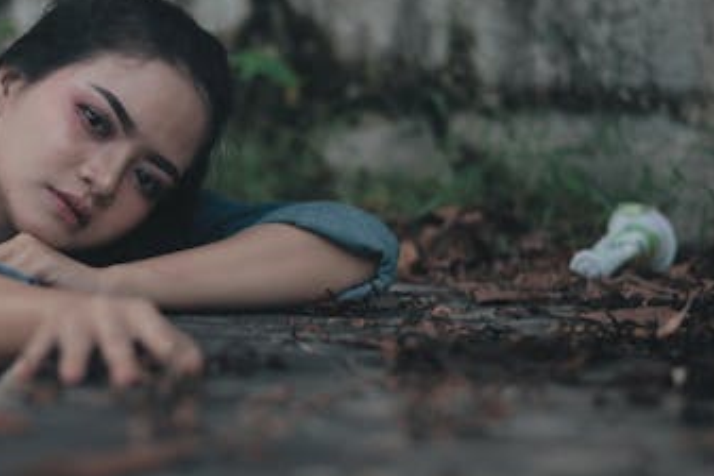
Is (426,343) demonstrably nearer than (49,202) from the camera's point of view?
Yes

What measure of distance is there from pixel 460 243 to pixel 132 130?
1222mm

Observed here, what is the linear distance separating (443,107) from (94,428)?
2683 millimetres

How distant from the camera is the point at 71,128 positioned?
2252mm

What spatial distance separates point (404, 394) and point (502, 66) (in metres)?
2.41

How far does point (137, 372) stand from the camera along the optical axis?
139cm

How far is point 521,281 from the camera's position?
9.34ft

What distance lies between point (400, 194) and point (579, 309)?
1.39 meters

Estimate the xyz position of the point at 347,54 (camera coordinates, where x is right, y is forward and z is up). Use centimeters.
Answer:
(-3, 383, 56)

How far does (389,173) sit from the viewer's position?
3.79 m

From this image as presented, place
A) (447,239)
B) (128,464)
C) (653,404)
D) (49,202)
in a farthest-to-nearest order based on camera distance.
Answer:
(447,239) > (49,202) > (653,404) > (128,464)

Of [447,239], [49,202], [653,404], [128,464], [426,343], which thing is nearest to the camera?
[128,464]

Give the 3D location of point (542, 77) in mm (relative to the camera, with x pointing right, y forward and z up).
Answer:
(531, 3632, 460)

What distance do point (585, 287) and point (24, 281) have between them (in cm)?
142

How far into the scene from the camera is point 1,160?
2.29 m

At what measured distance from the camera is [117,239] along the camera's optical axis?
2.42 meters

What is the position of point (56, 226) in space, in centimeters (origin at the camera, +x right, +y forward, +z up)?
(-55, 224, 2)

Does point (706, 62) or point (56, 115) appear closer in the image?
point (56, 115)

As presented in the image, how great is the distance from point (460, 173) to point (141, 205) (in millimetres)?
1533

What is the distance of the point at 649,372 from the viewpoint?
1.58 meters

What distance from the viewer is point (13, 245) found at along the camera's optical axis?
203 centimetres

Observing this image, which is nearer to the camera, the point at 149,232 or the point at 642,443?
the point at 642,443

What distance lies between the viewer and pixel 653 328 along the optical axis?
2038 millimetres
